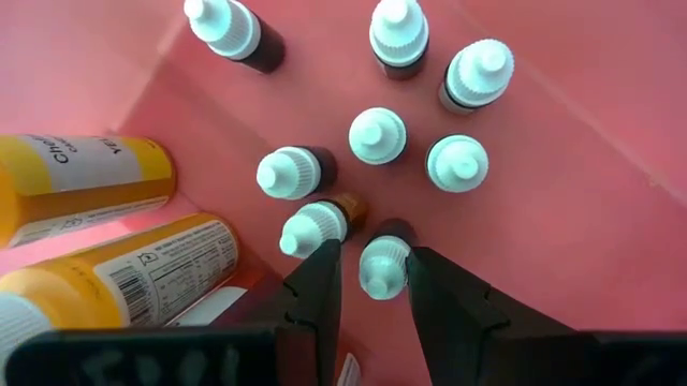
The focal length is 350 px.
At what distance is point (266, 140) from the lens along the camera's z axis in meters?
0.149

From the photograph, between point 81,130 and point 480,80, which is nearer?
point 480,80

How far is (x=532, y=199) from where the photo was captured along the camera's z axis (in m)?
0.134

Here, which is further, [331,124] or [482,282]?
[331,124]

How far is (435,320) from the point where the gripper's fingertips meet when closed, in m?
0.034

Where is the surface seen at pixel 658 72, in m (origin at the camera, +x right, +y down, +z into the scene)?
(0.109, -0.043, 0.120)

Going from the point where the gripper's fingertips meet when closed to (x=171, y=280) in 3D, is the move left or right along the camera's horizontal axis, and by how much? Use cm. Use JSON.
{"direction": "left", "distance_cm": 6.7}

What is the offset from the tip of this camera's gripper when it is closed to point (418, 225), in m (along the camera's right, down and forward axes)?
(0.019, -0.007, 0.033)

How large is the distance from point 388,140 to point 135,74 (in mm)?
129

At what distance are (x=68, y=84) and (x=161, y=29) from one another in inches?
2.23

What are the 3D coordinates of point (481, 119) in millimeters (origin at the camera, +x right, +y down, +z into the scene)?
(52, -29, 133)

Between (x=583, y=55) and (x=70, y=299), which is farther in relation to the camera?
(x=583, y=55)

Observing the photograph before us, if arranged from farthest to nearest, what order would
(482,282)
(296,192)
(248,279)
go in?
(248,279)
(296,192)
(482,282)

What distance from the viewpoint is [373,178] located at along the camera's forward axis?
143 millimetres

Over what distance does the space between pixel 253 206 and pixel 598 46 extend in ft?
0.479

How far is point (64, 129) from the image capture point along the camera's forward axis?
6.60 inches

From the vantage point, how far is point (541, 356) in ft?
0.149

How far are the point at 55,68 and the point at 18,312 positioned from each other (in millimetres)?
139

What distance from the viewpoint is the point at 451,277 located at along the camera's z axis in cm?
7.9

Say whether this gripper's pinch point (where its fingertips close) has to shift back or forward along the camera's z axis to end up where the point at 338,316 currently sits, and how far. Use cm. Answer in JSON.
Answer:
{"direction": "back", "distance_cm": 2.4}

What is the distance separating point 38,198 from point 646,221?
0.202m

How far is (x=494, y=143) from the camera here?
13.3 cm

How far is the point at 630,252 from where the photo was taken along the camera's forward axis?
0.426ft

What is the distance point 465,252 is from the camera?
14.1 centimetres

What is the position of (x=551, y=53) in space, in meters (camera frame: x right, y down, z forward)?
(0.075, -0.052, 0.126)

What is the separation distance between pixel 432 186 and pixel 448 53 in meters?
0.051

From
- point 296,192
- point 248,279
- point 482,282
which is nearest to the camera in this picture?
point 482,282
